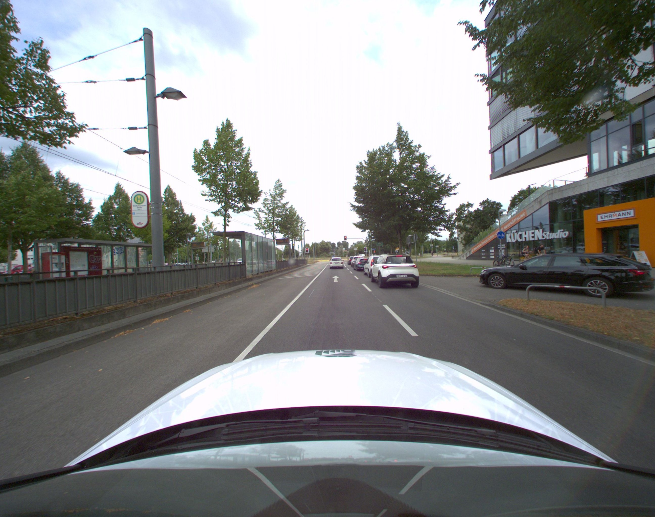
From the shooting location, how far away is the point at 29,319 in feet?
13.8

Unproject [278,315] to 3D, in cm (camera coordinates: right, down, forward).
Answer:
(-141, 152, 645)

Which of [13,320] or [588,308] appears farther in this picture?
[588,308]

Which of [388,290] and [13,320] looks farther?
[388,290]

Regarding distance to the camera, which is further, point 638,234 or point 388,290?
point 638,234

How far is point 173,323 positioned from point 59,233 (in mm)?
31719

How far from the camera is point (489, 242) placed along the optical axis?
103ft

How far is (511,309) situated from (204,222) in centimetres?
3510

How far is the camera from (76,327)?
481cm

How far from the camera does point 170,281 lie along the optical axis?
7863 mm

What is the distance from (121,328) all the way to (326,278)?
12.6 metres

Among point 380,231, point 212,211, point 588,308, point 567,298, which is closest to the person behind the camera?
point 588,308

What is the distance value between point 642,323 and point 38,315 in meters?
11.0

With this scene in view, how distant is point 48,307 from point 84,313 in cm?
72

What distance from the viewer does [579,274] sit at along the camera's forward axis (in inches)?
328

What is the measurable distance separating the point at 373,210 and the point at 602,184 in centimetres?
1626

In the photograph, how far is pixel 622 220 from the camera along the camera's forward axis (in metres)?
15.8

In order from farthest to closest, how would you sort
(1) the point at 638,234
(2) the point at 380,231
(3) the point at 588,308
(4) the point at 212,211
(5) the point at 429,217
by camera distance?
(2) the point at 380,231 → (5) the point at 429,217 → (1) the point at 638,234 → (4) the point at 212,211 → (3) the point at 588,308

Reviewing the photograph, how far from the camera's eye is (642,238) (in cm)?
1479

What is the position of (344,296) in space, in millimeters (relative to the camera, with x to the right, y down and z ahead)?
(476, 1468, 9098)

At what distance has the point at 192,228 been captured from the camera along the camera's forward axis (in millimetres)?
42511

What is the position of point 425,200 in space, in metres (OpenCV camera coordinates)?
(8.52, -5.03, 22.21)

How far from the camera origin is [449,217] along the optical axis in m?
22.7
